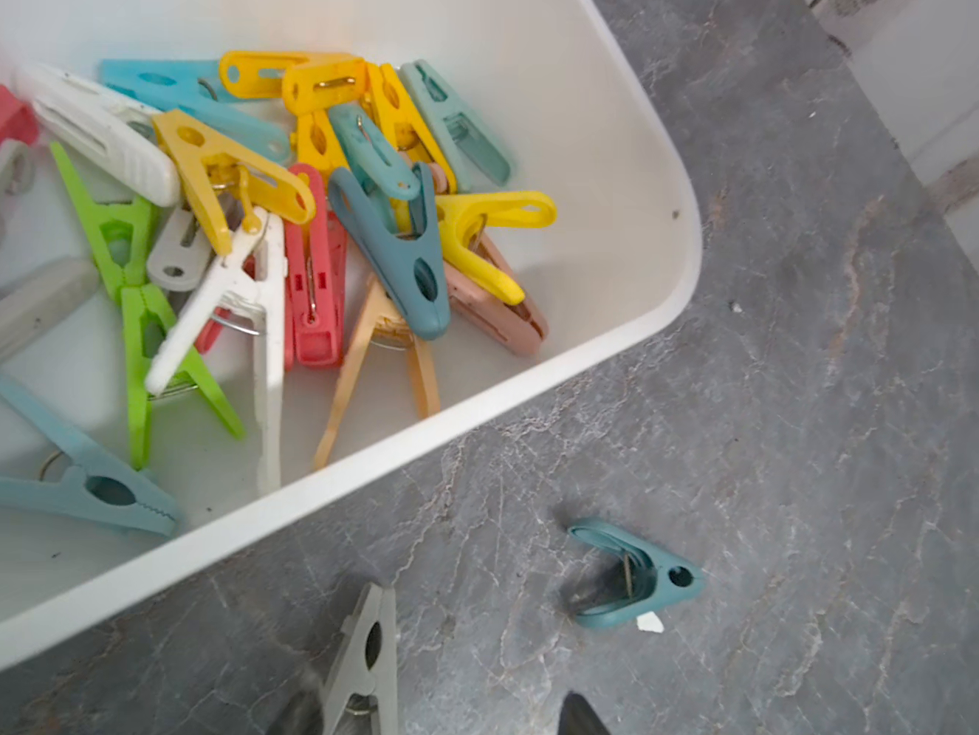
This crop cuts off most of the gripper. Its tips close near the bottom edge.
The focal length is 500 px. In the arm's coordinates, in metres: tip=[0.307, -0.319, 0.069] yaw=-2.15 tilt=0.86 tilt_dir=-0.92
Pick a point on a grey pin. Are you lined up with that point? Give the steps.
Grey pin: at (368, 685)
Going straight down, the gripper lands at: (366, 678)
Gap right in the picture ≈ 0.000 m
Gap up in the picture ≈ -0.002 m
Picture right, in the arm's axes = (cos(yaw), sin(yaw)) = (cos(-2.15), sin(-2.15)) = (-0.547, -0.837)
Picture up, in the arm's axes = (-sin(yaw), cos(yaw)) = (0.837, -0.547)
Move = gap right × picture right + gap up × picture up = 0.000 × (-0.547, -0.837) + (-0.002) × (0.837, -0.547) = (-0.002, 0.001) m
Target = tip + move = (0.307, -0.319) + (-0.002, 0.001) = (0.305, -0.318) m
Length of the move = √((-0.002)² + 0.001²) = 0.002 m
Lined up (within 0.02 m)? 0.002 < 0.02, so yes
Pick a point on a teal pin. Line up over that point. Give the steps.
Teal pin: at (629, 578)
Going straight down, the gripper lands at: (366, 678)
Gap right in the picture ≈ 0.093 m
Gap up in the picture ≈ 0.027 m
Picture right, in the arm's axes = (cos(yaw), sin(yaw)) = (cos(-2.15), sin(-2.15)) = (-0.547, -0.837)
Picture up, in the arm's axes = (-sin(yaw), cos(yaw)) = (0.837, -0.547)
Move = gap right × picture right + gap up × picture up = 0.093 × (-0.547, -0.837) + 0.027 × (0.837, -0.547) = (-0.028, -0.093) m
Target = tip + move = (0.307, -0.319) + (-0.028, -0.093) = (0.279, -0.412) m
Length of the move = √((-0.028)² + (-0.093)²) = 0.097 m
Already lined up (within 0.02 m)? 0.097 ≥ 0.02, so no
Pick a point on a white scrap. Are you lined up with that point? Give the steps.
White scrap: at (650, 624)
Going straight down, the gripper lands at: (366, 678)
Gap right in the picture ≈ 0.108 m
Gap up in the picture ≈ 0.013 m
Picture right, in the arm's axes = (cos(yaw), sin(yaw)) = (cos(-2.15), sin(-2.15)) = (-0.547, -0.837)
Picture up, in the arm's axes = (-sin(yaw), cos(yaw)) = (0.837, -0.547)
Move = gap right × picture right + gap up × picture up = 0.108 × (-0.547, -0.837) + 0.013 × (0.837, -0.547) = (-0.048, -0.098) m
Target = tip + move = (0.307, -0.319) + (-0.048, -0.098) = (0.259, -0.417) m
Length of the move = √((-0.048)² + (-0.098)²) = 0.109 m
Lined up (within 0.02 m)? 0.109 ≥ 0.02, so no
